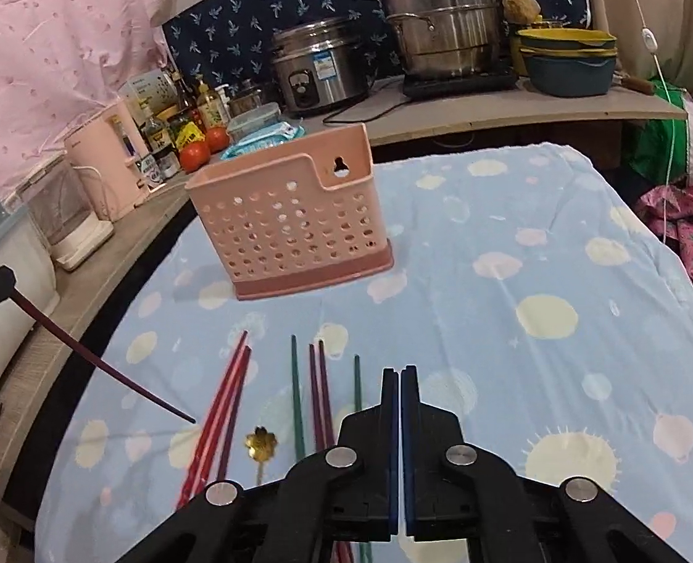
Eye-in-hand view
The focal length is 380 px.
1. Identify whichever of the surface at <192, 368> and the surface at <648, 52> lies farther from the camera.
The surface at <648, 52>
2. Give me the range from the camera to the surface at <153, 221>. Report lengths in cm.
~64.7 cm
3. Where along the depth axis is the surface at <163, 20>, counting from the camera in cm?
~107.0 cm
4. How far off is the surface at <558, 130> from whoever took this picture in cm?
~67.8 cm
5. Please tell me the depth of the surface at <591, 378> as seen from the camera. Report lengths in cm.
~23.3 cm
6. How far do you reckon the surface at <648, 52> is from the surface at <529, 420> in cm?
~120.3 cm
7. How far into the scene is the surface at <529, 420>, counting from the camera in cm?
~22.8 cm
